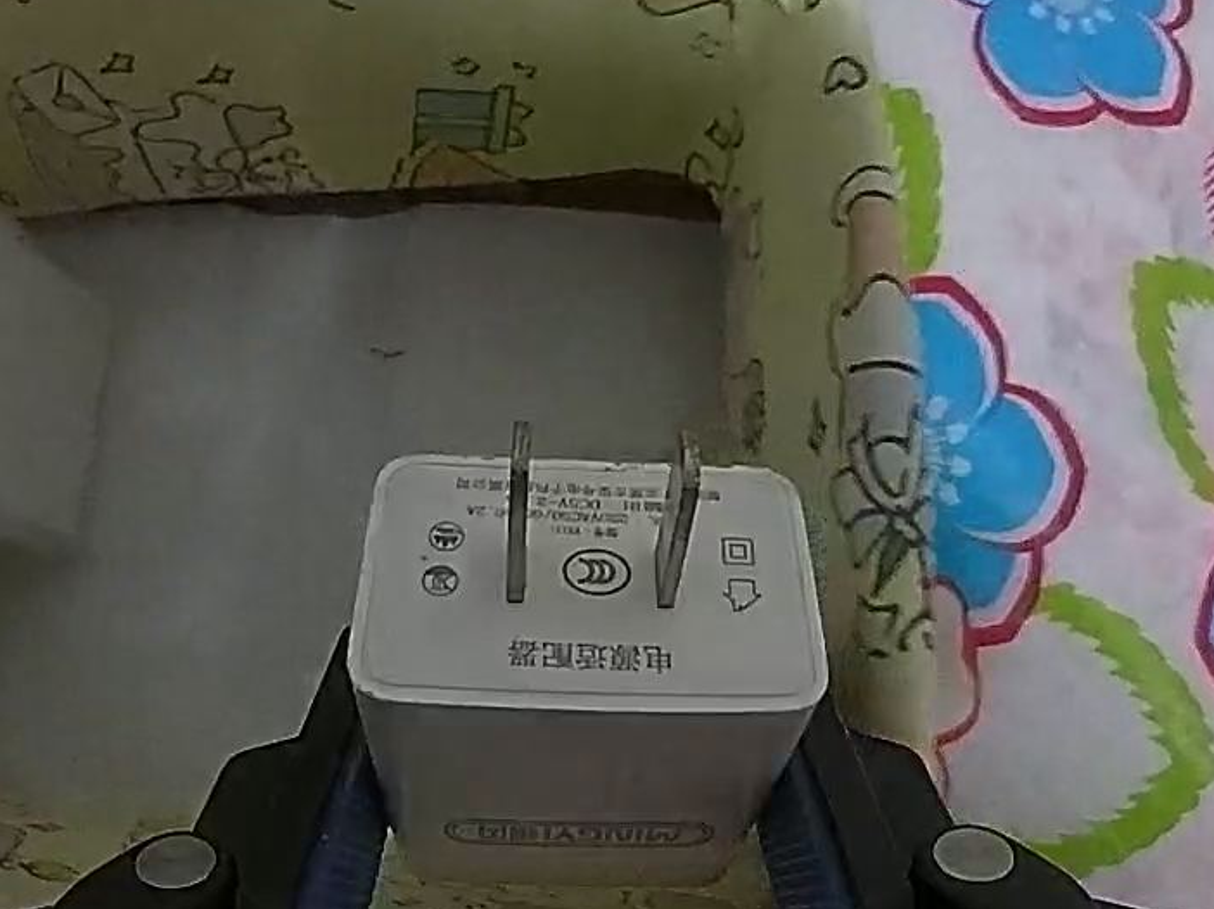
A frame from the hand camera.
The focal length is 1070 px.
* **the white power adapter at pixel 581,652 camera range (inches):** 3.4
